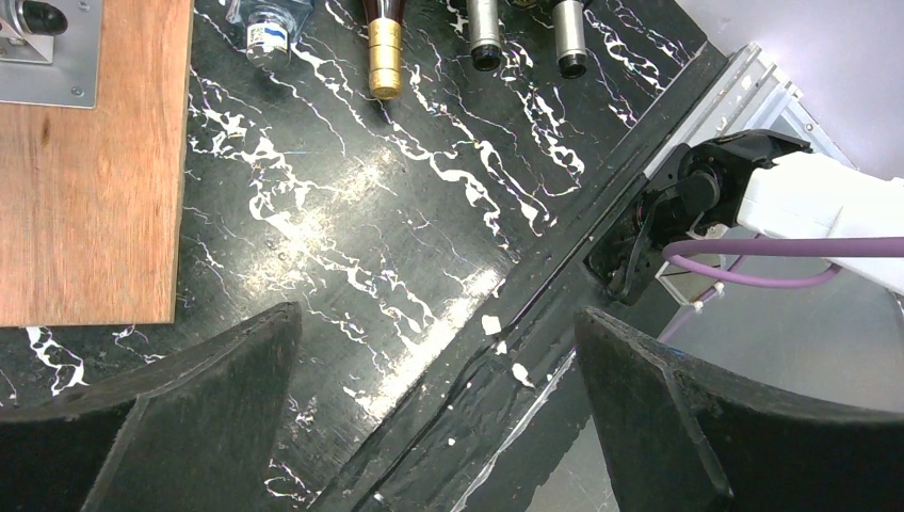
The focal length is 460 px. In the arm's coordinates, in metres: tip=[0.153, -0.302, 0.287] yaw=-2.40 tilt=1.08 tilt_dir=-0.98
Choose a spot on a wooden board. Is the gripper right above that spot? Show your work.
Wooden board: at (92, 162)
Going straight down, the gripper lands at: (357, 334)
Error right in the picture ~ -0.213 m
Error up in the picture ~ 0.130 m
Picture right, in the arm's axes = (cos(yaw), sin(yaw)) = (cos(-2.40), sin(-2.40)) = (-0.737, -0.675)
Picture up, in the arm's axes = (-sin(yaw), cos(yaw)) = (0.675, -0.737)
Move = error right * picture right + error up * picture up = -0.213 * (-0.737, -0.675) + 0.130 * (0.675, -0.737) = (0.245, 0.048) m
Target = tip + move = (0.153, -0.302) + (0.245, 0.048) = (0.398, -0.254) m
Distance to move = sqrt(0.245**2 + 0.048**2) = 0.250 m
Lined up (within 0.02 m)? 0.250 >= 0.02, so no
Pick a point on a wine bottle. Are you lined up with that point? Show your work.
Wine bottle: at (381, 21)
Going straight down, the gripper lands at: (357, 334)
Error right in the picture ~ 0.005 m
Error up in the picture ~ 0.268 m
Picture right, in the arm's axes = (cos(yaw), sin(yaw)) = (cos(-2.40), sin(-2.40)) = (-0.737, -0.675)
Picture up, in the arm's axes = (-sin(yaw), cos(yaw)) = (0.675, -0.737)
Move = error right * picture right + error up * picture up = 0.005 * (-0.737, -0.675) + 0.268 * (0.675, -0.737) = (0.177, -0.201) m
Target = tip + move = (0.153, -0.302) + (0.177, -0.201) = (0.330, -0.503) m
Distance to move = sqrt(0.177**2 + (-0.201)**2) = 0.268 m
Lined up (within 0.02 m)? 0.268 >= 0.02, so no
